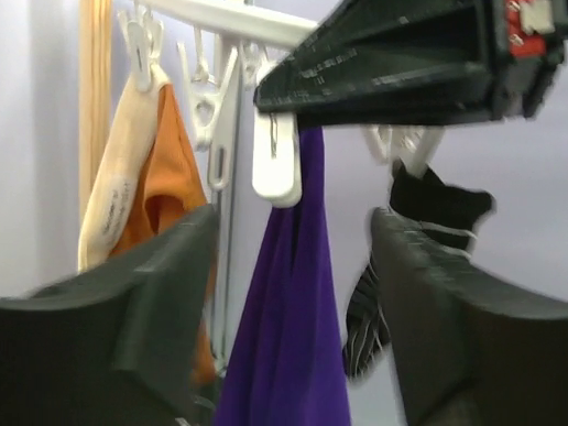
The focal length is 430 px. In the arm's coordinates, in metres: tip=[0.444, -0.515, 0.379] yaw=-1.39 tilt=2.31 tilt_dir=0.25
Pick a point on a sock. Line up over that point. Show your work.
Sock: at (430, 211)
Where the gripper would land: (294, 221)
Gap right in the picture ≈ 0.067 m
Gap up in the picture ≈ 0.062 m
Picture right, in the arm's axes = (cos(yaw), sin(yaw)) = (cos(-1.39), sin(-1.39)) = (0.180, -0.984)
Picture up, in the arm's axes = (-sin(yaw), cos(yaw)) = (0.984, 0.180)
Move = gap right · picture right + gap up · picture up = 0.067 · (0.180, -0.984) + 0.062 · (0.984, 0.180) = (0.073, -0.055) m
Target = tip + move = (0.444, -0.515) + (0.073, -0.055) = (0.517, -0.570) m
Length of the move = √(0.073² + (-0.055)²) = 0.091 m
Already lined up (within 0.02 m)? 0.091 ≥ 0.02, so no
